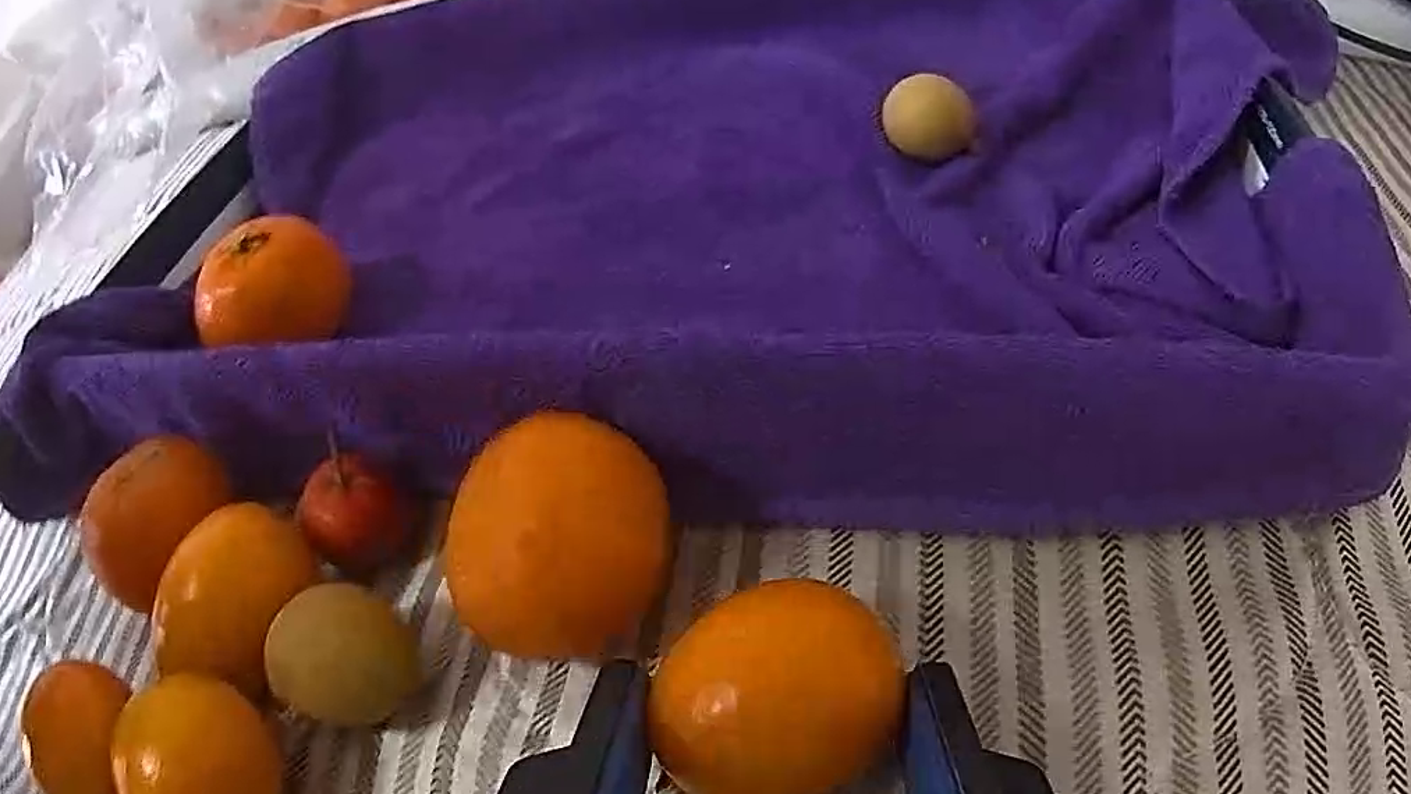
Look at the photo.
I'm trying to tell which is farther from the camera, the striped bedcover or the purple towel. purple towel
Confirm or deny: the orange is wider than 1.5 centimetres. yep
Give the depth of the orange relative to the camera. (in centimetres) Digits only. 10.4
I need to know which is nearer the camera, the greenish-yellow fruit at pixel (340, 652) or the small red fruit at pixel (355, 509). greenish-yellow fruit
